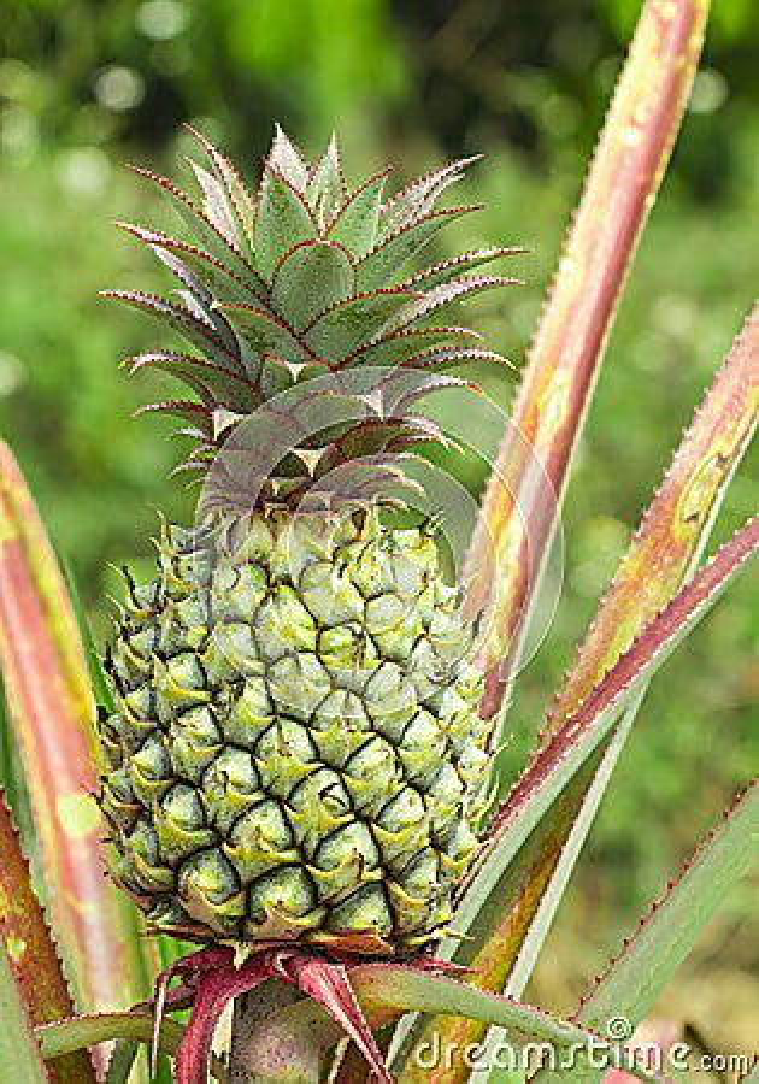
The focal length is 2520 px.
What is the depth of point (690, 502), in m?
0.90
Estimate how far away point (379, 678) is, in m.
0.77
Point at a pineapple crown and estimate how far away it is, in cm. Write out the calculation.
Location: (309, 321)
Endpoints: (280, 133), (309, 490)
Span in pixels = sqrt((309 - 280)^2 + (490 - 133)^2) = 358 px
Actual span ≈ 11.1 cm
Depth = focal length * actual span / span in pixels = 2520 * 11.1 / 358 = 78.1 cm
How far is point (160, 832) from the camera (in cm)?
76.9
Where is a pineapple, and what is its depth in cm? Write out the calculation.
Location: (302, 579)
Endpoints: (287, 940), (331, 145)
Span in pixels = sqrt((331 - 287)^2 + (940 - 145)^2) = 796 px
Actual span ≈ 24.4 cm
Depth = focal length * actual span / span in pixels = 2520 * 24.4 / 796 = 77.2 cm
